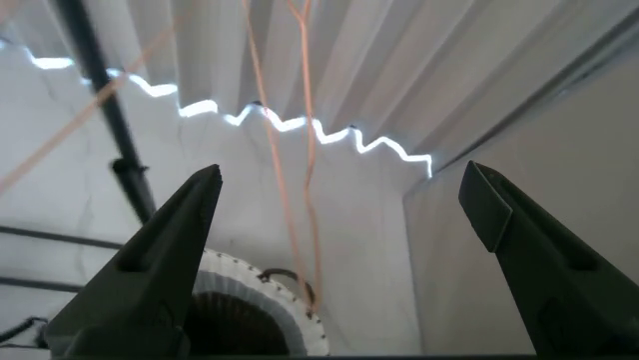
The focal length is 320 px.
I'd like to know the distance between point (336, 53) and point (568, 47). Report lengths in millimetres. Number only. 697
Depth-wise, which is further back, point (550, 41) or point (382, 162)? point (382, 162)
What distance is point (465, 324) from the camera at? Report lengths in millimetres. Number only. 1040
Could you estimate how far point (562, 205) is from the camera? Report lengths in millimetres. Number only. 869
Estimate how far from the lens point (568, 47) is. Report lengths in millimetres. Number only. 921
